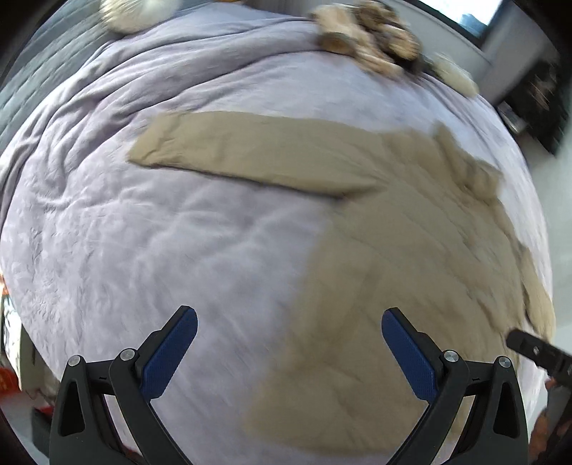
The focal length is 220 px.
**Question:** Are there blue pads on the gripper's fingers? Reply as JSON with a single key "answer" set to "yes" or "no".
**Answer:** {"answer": "yes"}

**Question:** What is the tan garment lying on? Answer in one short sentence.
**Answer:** It is lying on a rumpled, light grey-purple sheet or blanket.

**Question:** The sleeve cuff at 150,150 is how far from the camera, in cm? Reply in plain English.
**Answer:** The camera depth at the sleeve cuff at 150,150 is 32.6 cm.

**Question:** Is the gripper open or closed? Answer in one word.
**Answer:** Open

